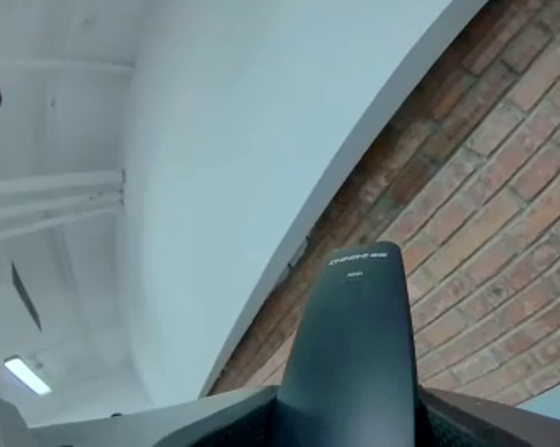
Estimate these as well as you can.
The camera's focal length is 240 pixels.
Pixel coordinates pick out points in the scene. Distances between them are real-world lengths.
- Can you estimate how far pixel column 438, row 85 is from pixel column 129, row 319?
- approximately 296.1 cm
- Let me know the depth of pixel column 438, row 296.
- approximately 43.1 cm
- Not the pixel distance, the real one: how far is pixel column 363, row 78 from pixel column 477, row 413?
- approximately 46.2 cm
- i need the depth for pixel column 438, row 85
- approximately 39.8 cm
- How far off is pixel column 363, row 78 from whoever took this picture?
- approximately 38.2 cm
- Find which of pixel column 523, row 228 and pixel column 300, row 386 lies farther from the camera.
- pixel column 523, row 228
- So how far away from us is pixel column 129, row 319 in this picture?
- approximately 235.3 cm
